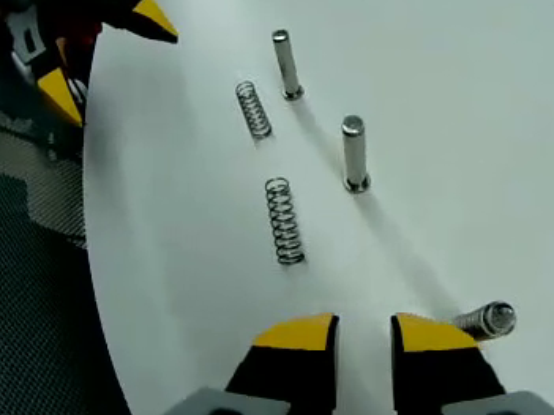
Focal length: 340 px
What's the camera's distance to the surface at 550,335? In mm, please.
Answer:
133
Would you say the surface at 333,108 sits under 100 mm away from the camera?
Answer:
no
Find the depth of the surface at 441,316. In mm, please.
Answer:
160
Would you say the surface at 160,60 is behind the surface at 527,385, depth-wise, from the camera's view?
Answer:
yes
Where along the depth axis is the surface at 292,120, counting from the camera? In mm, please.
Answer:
241
